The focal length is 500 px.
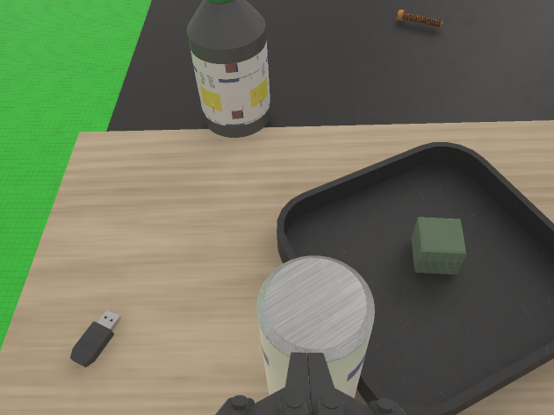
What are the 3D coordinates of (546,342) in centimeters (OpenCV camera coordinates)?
(18.3, 9.2, 34.3)

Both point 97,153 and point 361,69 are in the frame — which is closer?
point 97,153

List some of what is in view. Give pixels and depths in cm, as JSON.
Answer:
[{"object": "block", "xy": [438, 246], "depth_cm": 35.8}, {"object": "bottle", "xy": [231, 65], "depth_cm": 41.9}, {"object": "bolt", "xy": [418, 18], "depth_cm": 59.0}, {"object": "USB stick", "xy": [95, 339], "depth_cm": 35.1}, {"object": "can", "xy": [315, 318], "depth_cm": 21.8}, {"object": "tray", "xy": [437, 311], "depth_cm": 36.0}]

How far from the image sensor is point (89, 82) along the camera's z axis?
2050 mm

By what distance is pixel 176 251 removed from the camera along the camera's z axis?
1.326ft

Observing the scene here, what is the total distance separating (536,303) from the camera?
361 mm

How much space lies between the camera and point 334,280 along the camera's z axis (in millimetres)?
229

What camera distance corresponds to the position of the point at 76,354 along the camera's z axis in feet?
1.131

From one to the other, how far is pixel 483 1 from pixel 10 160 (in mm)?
1676

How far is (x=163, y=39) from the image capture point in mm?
597

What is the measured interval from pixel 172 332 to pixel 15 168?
1652 millimetres

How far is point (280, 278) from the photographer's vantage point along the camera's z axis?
0.758ft

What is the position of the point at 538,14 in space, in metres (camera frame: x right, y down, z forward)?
(0.312, -0.230, 0.600)

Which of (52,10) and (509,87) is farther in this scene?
(52,10)

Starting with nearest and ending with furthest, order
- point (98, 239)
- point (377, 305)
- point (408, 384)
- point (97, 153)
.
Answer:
point (408, 384) < point (377, 305) < point (98, 239) < point (97, 153)

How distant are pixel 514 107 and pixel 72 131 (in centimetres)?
170.6

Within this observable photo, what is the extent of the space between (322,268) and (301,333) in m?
0.034

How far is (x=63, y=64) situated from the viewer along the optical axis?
2.136m
